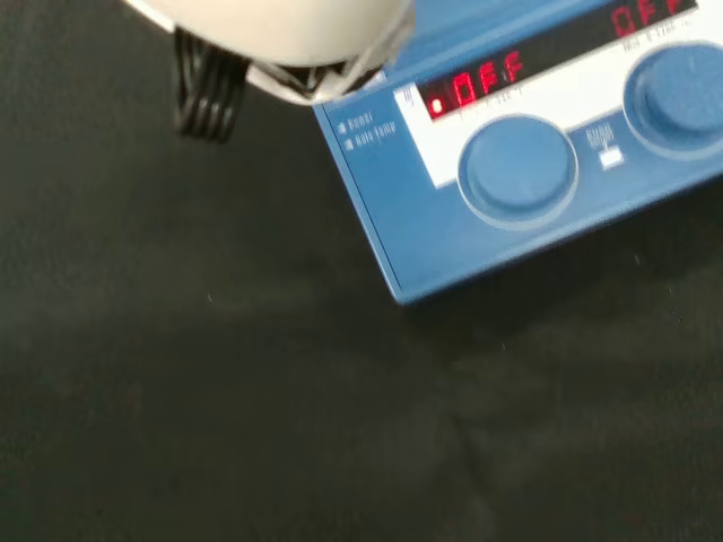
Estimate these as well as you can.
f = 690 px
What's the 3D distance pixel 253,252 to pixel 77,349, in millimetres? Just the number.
82
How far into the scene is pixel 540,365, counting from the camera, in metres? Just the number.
0.241
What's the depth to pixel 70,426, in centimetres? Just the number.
26.9
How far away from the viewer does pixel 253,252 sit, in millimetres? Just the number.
288
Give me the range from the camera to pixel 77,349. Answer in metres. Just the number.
0.284
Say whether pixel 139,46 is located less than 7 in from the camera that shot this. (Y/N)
N
